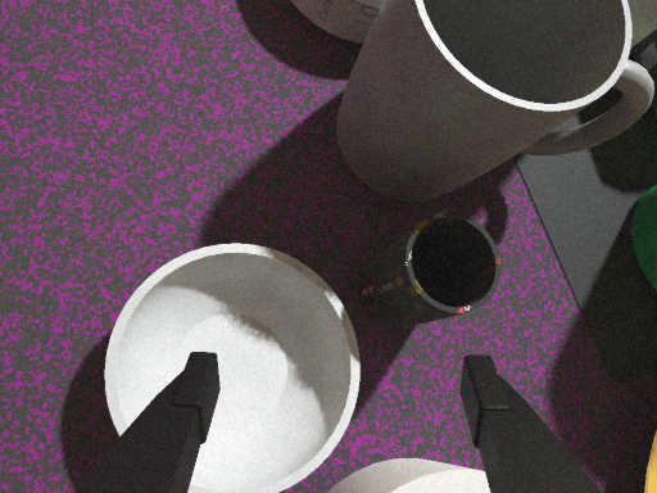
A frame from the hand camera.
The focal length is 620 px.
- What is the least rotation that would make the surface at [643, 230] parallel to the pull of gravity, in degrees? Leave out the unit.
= 0
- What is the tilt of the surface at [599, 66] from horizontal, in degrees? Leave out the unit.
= 90
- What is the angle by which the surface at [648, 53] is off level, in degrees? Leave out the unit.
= 76
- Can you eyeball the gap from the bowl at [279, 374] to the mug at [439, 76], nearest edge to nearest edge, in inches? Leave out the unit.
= 2
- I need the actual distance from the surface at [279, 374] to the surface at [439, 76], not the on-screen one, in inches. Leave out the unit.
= 5
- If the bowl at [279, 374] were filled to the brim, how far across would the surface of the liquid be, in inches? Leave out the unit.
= 3
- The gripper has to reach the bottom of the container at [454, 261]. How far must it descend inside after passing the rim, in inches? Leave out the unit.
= 2
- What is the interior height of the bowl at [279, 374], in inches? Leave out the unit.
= 1
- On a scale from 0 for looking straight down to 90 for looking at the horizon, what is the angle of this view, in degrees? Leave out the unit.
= 21
